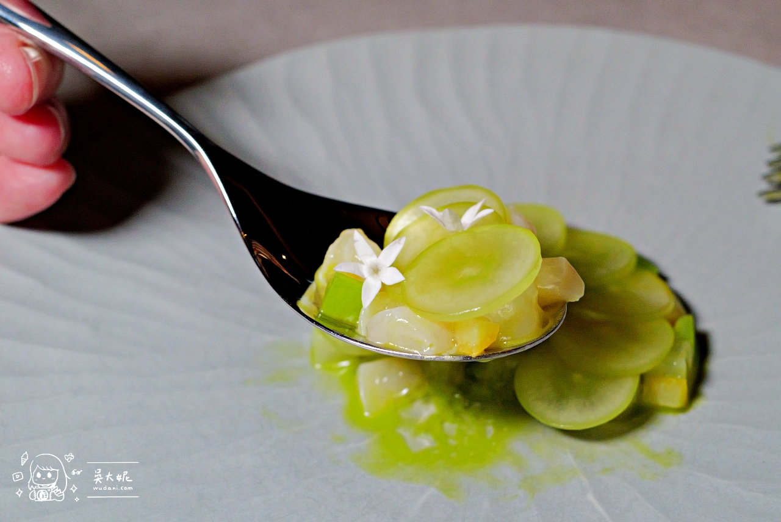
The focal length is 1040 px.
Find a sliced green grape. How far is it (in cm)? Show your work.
Pixel: (471, 271)
Edge pixels: (404, 298), (539, 246)
Apparent size = √((539 − 404)² + (298 − 246)²) = 145 px
Real size ≈ 2.1 cm
Distance = focal length × real size ÷ apparent size = 1040 × 2.1 ÷ 145 = 15.1 cm
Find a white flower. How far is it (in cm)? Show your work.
Pixel: (373, 267)
Edge pixels: (362, 303), (398, 239)
Apparent size = √((398 − 362)² + (303 − 239)²) = 73 px
Real size ≈ 1.1 cm
Distance = focal length × real size ÷ apparent size = 1040 × 1.1 ÷ 73 = 15.7 cm
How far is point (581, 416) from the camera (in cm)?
16.1
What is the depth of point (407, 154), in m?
0.214
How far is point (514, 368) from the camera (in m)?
0.173
